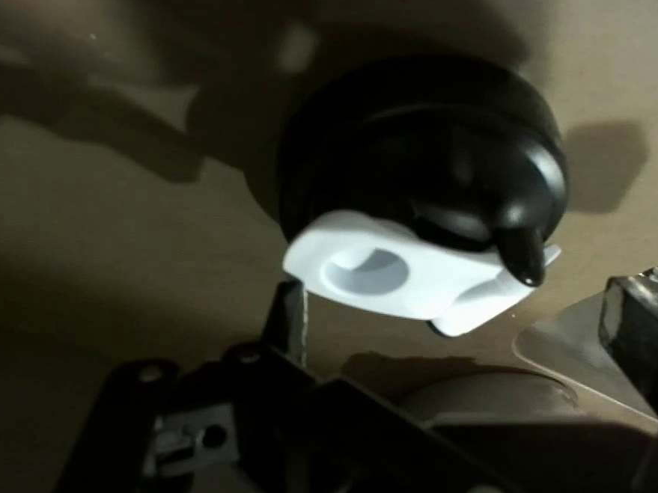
Input: What depth would a depth sensor at the camera report for the spot at pixel 8,168? A rough figure will do.
Output: From the look of it, the spot at pixel 8,168 is 19 centimeters from the camera.
Input: What's the 3D distance the spot at pixel 153,138 to the spot at pixel 79,187? A rough figure will do.
Output: The spot at pixel 153,138 and the spot at pixel 79,187 sit about 4 centimeters from each other.
Input: How much more depth does the spot at pixel 519,405 have than the spot at pixel 364,22? A rough figure will do.
Output: Compared with the spot at pixel 364,22, the spot at pixel 519,405 is farther from the lens by 16 centimeters.
Input: Depth estimate for the spot at pixel 79,187, please. A rough figure will do.
Output: Measured from the camera, the spot at pixel 79,187 is 20 centimeters away.
Input: Straight-line distance, the spot at pixel 427,271 to the spot at pixel 364,22? A rough figure will do.
Output: The spot at pixel 427,271 and the spot at pixel 364,22 are 7 centimeters apart.
